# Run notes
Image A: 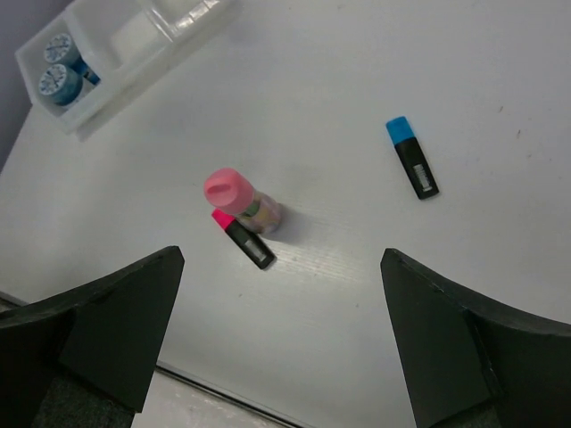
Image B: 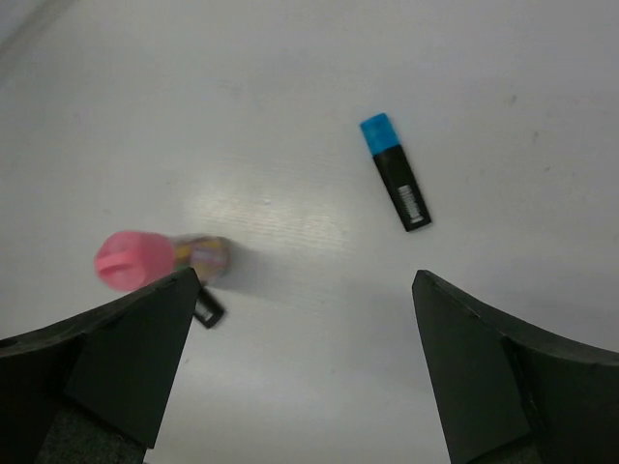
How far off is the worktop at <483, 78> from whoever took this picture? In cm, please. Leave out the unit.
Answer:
32.4
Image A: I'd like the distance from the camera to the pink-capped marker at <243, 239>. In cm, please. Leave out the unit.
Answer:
44.4
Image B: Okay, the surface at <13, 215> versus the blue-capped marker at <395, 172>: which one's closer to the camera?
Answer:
blue-capped marker at <395, 172>
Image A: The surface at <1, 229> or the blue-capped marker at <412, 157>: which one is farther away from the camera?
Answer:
surface at <1, 229>
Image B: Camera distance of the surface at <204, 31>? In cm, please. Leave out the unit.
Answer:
38.3
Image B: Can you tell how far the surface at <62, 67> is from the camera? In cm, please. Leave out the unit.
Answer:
41.8
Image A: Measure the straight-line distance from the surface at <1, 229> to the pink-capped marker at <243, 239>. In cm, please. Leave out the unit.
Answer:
47.9
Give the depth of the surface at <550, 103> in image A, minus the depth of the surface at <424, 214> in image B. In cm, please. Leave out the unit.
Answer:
7.0
